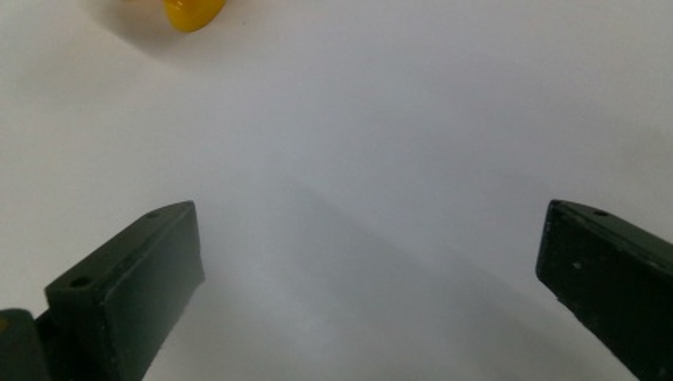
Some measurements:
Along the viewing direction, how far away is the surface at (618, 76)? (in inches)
Approximately 6.0 inches.
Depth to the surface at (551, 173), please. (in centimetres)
13.8 centimetres, roughly.
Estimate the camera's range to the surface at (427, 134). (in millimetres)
About 153 millimetres from the camera.
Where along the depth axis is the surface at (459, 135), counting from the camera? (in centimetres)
Roughly 15.1 centimetres.
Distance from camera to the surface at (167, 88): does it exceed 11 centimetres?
Yes.
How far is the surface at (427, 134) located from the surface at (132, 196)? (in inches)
Somewhere around 5.5 inches.
